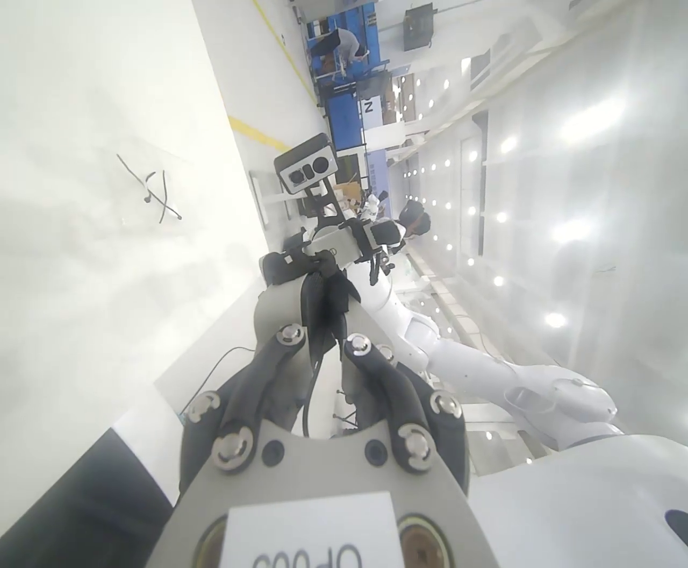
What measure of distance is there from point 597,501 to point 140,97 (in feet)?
2.337

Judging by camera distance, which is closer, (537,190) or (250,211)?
(250,211)

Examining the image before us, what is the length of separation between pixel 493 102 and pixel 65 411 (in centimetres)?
692.5

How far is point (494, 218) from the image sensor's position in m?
5.155

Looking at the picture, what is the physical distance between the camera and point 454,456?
6.2 centimetres

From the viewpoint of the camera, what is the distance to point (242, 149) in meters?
1.963

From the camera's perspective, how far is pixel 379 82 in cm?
490.2

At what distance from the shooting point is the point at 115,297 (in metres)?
0.256

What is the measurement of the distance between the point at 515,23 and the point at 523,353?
231.47 inches

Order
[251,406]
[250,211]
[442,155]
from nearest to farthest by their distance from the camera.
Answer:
1. [251,406]
2. [250,211]
3. [442,155]

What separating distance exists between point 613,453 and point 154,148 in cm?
71.1

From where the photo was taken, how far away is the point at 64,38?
0.774 feet

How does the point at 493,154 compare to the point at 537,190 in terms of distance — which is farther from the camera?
the point at 493,154

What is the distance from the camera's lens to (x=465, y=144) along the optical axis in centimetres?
578.6

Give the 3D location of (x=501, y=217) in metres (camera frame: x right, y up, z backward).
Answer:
(3.554, 1.343, -4.985)

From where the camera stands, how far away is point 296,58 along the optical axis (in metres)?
3.817

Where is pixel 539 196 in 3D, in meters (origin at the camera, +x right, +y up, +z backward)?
(3.655, 1.509, -4.202)

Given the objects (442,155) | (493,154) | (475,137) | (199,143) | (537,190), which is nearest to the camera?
(199,143)

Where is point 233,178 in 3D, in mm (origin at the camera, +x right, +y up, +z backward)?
(-210, 222, -516)

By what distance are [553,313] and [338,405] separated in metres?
4.064

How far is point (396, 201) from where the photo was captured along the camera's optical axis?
6712mm

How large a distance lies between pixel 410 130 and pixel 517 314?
194.61 inches

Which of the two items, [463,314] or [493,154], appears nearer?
[493,154]
